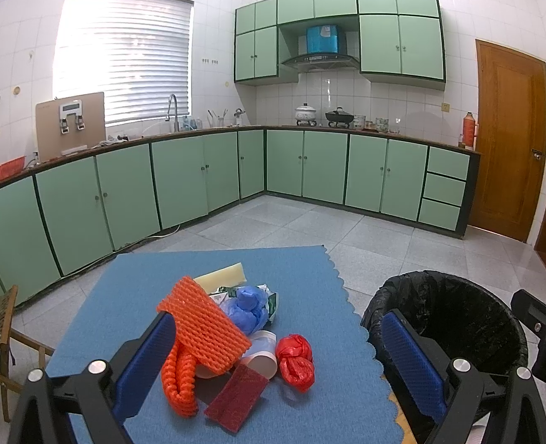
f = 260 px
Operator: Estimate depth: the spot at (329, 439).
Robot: 21.2 centimeters.
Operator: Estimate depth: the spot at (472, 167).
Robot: 155.5 centimeters.
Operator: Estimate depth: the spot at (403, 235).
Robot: 189.1 centimeters.
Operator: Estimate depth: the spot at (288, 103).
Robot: 288.0 centimeters.
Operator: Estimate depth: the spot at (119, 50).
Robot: 153.0 centimeters.
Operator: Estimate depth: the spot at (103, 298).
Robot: 44.3 centimeters.
